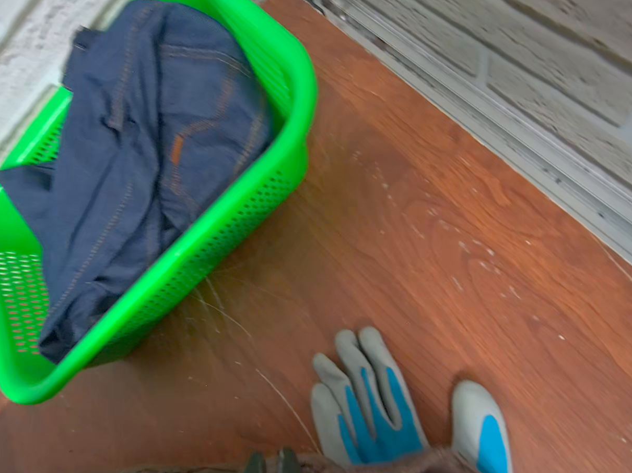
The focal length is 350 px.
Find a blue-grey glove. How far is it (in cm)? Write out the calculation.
Pixel: (366, 420)
Endpoints: (312, 416), (404, 381)
Apparent size = sqrt((404 - 312)^2 + (416 - 381)^2) = 98 px
Actual size ≈ 7.4 cm
Distance from the camera = focal length * actual size / apparent size = 350 * 7.4 / 98 = 26.4 cm
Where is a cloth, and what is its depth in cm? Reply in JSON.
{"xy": [167, 120], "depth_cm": 34.5}
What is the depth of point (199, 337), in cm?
35.2
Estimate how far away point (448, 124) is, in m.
0.289
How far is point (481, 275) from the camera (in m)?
0.257
